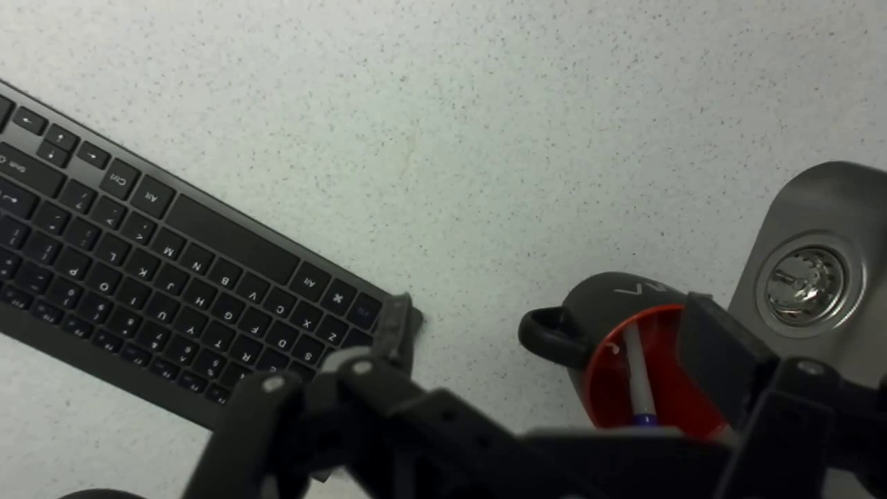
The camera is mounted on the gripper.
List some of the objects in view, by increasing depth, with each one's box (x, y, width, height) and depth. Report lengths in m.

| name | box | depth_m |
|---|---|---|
| white marker | [624, 322, 34, 104] | 0.281 |
| black mug | [518, 272, 208, 166] | 0.283 |
| black keyboard | [0, 82, 387, 346] | 0.308 |
| stainless steel sink | [729, 162, 158, 225] | 0.541 |
| metal sink strainer | [766, 247, 79, 79] | 0.543 |

